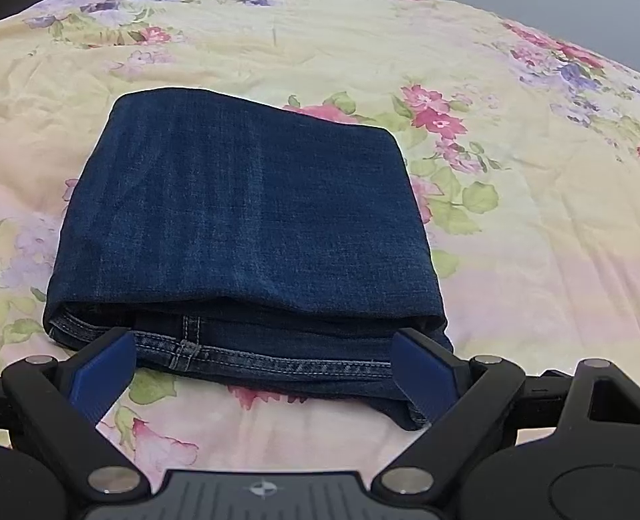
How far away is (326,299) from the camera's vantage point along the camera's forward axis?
29.8 cm

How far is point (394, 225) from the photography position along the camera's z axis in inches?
13.78

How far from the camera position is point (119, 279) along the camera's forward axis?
0.266 m

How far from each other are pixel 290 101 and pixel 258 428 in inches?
15.21

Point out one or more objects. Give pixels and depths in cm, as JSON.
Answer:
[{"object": "dark blue jeans", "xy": [240, 225], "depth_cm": 32.3}, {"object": "floral bedspread", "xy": [560, 185], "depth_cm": 53.9}]

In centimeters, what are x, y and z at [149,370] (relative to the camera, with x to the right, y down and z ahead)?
(-9.9, 6.7, 28.0)

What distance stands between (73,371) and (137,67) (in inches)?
21.46

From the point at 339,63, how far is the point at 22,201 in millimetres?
459

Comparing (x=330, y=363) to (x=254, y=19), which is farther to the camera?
(x=254, y=19)

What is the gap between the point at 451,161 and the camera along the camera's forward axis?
0.519 metres

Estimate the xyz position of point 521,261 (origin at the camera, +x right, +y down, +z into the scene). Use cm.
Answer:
(18.4, 0.3, 43.0)

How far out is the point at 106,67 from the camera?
0.530 metres

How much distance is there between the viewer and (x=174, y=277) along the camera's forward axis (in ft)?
0.905

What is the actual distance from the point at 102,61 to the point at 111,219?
35.3 centimetres

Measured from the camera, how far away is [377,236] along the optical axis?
0.339 m

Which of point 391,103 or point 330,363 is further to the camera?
point 391,103

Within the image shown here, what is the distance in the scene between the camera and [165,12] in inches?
27.40

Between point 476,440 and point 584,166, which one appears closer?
point 476,440
